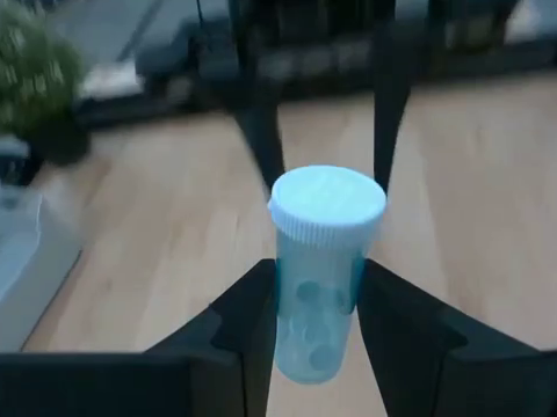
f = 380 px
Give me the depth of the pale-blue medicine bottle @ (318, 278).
9 cm.
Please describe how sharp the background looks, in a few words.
Blurry and out of focus.
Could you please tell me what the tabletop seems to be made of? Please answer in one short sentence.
It seems to be made of light-coloured wood or a wood-look material.
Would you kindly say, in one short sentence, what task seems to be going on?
A gripper seems to be holding up a small capped container above a table.
